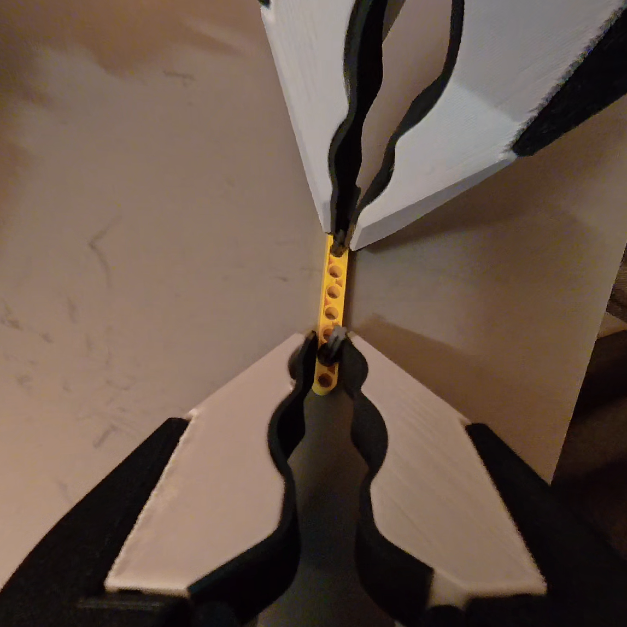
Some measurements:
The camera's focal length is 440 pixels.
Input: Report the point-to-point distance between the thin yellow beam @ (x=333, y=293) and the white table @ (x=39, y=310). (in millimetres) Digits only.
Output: 95
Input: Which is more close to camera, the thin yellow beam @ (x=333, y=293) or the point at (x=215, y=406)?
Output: point at (x=215, y=406)
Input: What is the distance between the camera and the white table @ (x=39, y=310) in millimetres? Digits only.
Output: 146
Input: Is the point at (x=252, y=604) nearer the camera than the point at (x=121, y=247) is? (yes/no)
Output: yes
